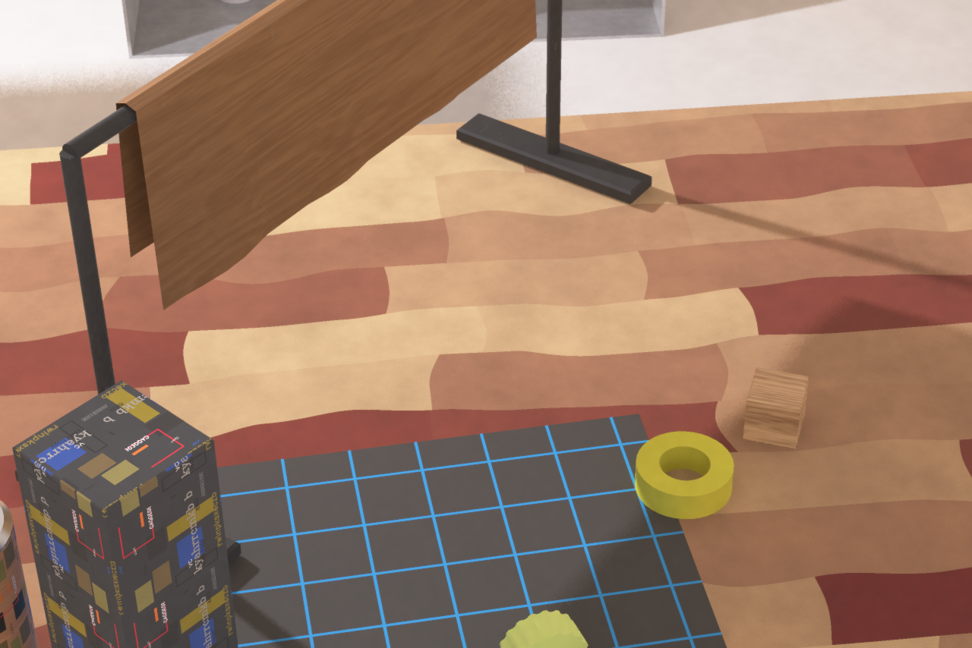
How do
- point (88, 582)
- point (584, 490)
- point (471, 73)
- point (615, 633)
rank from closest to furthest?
1. point (88, 582)
2. point (615, 633)
3. point (584, 490)
4. point (471, 73)

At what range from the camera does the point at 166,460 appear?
99.9 centimetres

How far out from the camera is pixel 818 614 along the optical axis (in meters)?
1.206

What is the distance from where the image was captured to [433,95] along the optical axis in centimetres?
137.7

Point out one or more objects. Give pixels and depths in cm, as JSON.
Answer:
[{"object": "block", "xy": [775, 407], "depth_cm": 130.5}]

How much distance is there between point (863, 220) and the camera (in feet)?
4.996

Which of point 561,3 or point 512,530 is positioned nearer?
point 512,530

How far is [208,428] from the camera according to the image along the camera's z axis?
1342 mm

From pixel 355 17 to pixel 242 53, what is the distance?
0.107 meters

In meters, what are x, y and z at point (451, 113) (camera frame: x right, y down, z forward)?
(-0.050, -0.307, 3.000)

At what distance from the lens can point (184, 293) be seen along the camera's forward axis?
122.5 cm

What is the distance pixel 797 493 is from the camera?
1289 mm

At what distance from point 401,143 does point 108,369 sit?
0.472 meters

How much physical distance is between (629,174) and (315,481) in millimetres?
393

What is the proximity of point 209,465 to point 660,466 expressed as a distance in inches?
14.57

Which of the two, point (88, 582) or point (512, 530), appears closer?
point (88, 582)

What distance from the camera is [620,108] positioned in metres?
3.008

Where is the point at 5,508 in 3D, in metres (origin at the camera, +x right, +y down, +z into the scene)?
(-0.259, 0.099, 1.109)
